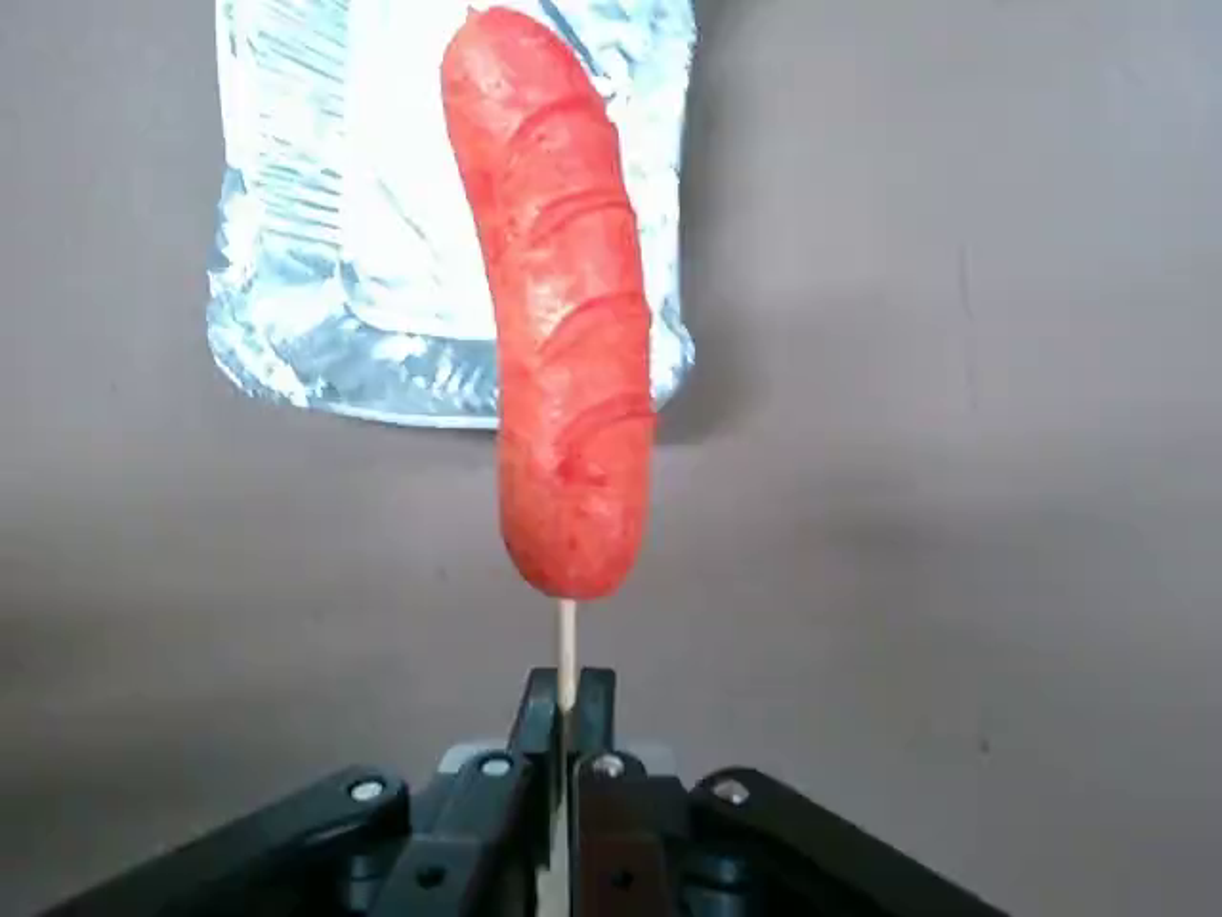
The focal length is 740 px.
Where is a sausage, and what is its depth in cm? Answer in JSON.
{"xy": [552, 304], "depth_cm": 11.2}
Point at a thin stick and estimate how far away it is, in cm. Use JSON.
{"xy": [569, 640], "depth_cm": 14.3}
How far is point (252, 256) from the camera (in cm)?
24.4
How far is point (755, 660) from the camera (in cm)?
29.8
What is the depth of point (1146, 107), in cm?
25.3
